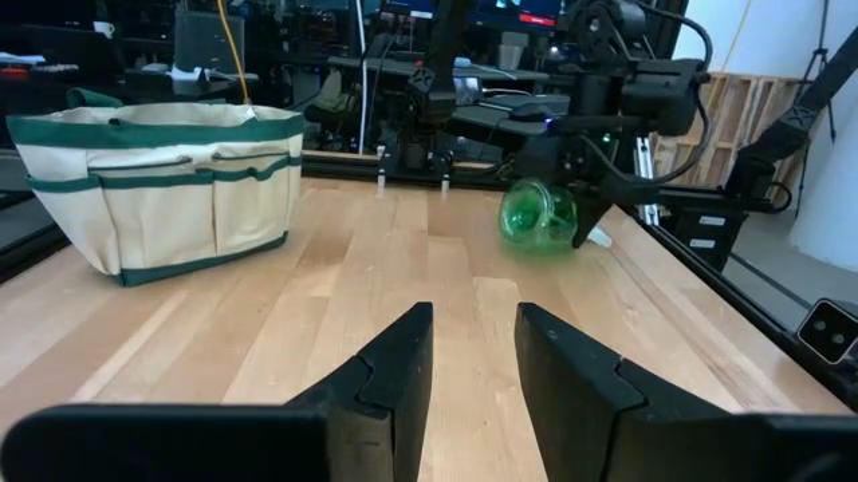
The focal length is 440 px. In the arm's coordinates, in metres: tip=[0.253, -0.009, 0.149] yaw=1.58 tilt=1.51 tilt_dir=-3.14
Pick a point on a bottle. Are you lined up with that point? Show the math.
Bottle: at (538, 220)
Going straight down, the gripper lands: below the image
Offset right in the image ≈ 0.132 m
Offset up in the image ≈ 0.410 m
Image right, in the arm's axes = (cos(yaw), sin(yaw)) = (cos(1.58), sin(1.58)) = (-0.009, 1.000)
Image up, in the arm's axes = (-sin(yaw), cos(yaw)) = (-1.000, -0.009)
Move = offset right · image right + offset up · image up = 0.132 · (-0.009, 1.000) + 0.410 · (-1.000, -0.009) = (-0.411, 0.128) m
New position = tip + move = (0.253, -0.009) + (-0.411, 0.128) = (-0.158, 0.119) m
Length of the move = √((-0.411)² + 0.128²) = 0.430 m
Lined up (within 0.02 m)? 0.430 ≥ 0.02, so no
